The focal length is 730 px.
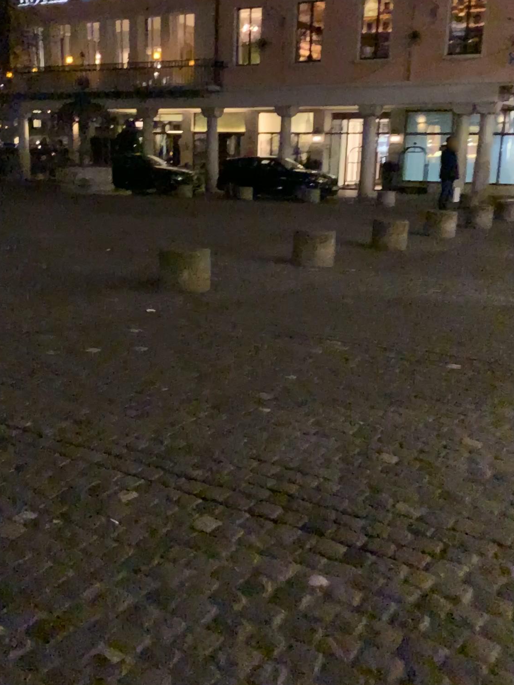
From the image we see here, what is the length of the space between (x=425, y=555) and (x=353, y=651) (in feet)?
1.86

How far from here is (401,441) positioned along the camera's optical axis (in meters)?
3.34

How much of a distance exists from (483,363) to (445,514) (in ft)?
6.98

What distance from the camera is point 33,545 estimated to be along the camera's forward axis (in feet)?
7.80

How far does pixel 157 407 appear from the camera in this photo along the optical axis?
3696 mm

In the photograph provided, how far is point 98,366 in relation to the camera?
4.39 m

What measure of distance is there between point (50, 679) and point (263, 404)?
7.03ft

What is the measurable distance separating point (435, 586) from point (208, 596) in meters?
0.68

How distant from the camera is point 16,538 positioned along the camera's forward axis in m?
2.42

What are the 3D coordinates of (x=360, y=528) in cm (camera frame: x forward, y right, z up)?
(256, 36, -64)

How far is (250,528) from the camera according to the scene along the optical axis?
2.53 m

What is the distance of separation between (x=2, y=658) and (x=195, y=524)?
0.83 metres

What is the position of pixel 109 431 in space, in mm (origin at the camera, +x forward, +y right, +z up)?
(3359, -684, -413)

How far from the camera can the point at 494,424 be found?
11.7 feet

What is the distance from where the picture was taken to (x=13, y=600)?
2.09 meters

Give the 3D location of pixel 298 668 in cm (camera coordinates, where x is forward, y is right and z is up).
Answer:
(186, 10, -82)

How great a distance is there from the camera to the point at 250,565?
2.30 m
